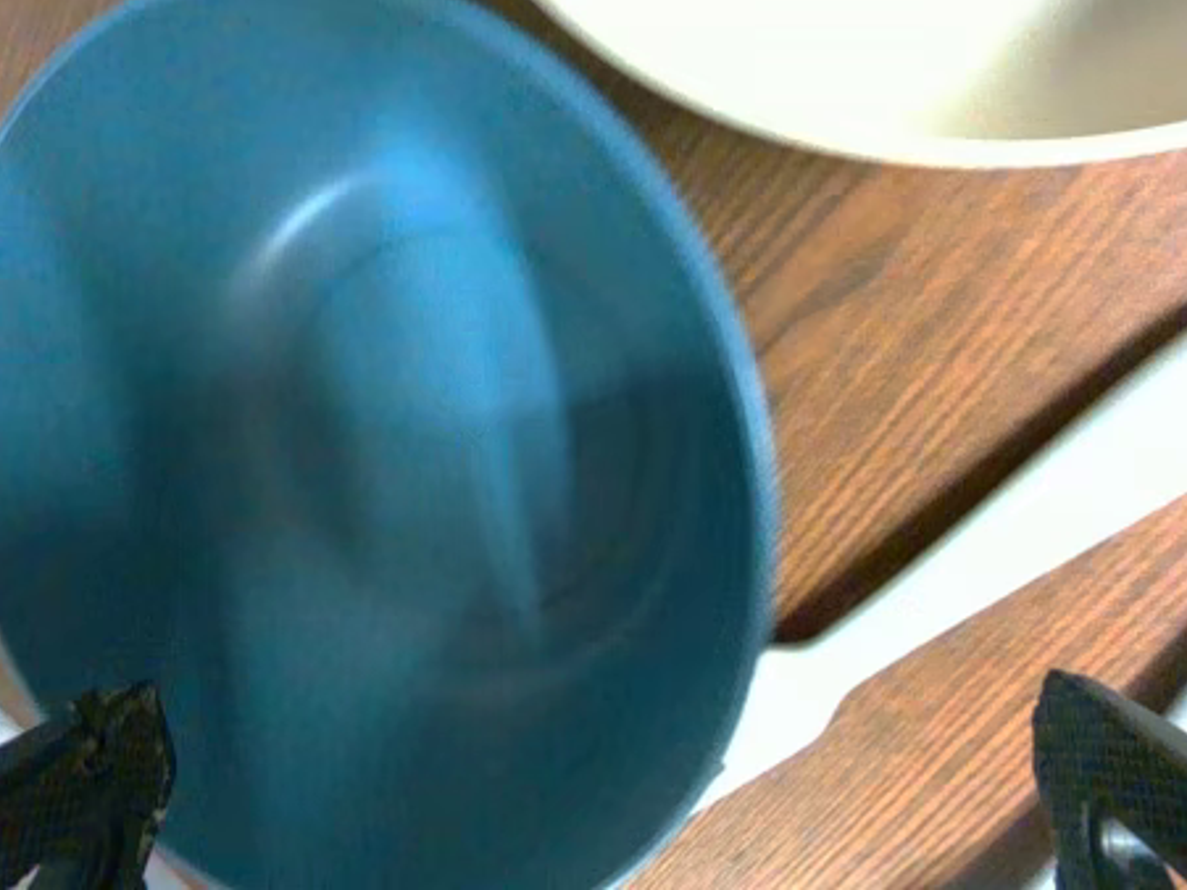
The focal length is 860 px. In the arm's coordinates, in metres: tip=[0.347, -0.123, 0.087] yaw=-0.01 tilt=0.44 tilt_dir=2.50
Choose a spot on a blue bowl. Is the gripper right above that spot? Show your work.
Blue bowl: at (351, 401)
Where the gripper would land: (720, 534)
Gap right in the picture ≈ -0.096 m
Gap up in the picture ≈ 0.017 m
Picture right, in the arm's axes = (cos(yaw), sin(yaw)) = (cos(-0.01), sin(-0.01)) = (1.000, -0.010)
Picture up, in the arm's axes = (-sin(yaw), cos(yaw)) = (0.010, 1.000)
Move = gap right * picture right + gap up * picture up = -0.096 * (1.000, -0.010) + 0.017 * (0.010, 1.000) = (-0.096, 0.018) m
New position = tip + move = (0.347, -0.123) + (-0.096, 0.018) = (0.251, -0.105) m
Length of the move = sqrt((-0.096)^2 + 0.018^2) = 0.098 m
Lined up (within 0.02 m)? 0.098 >= 0.02, so no
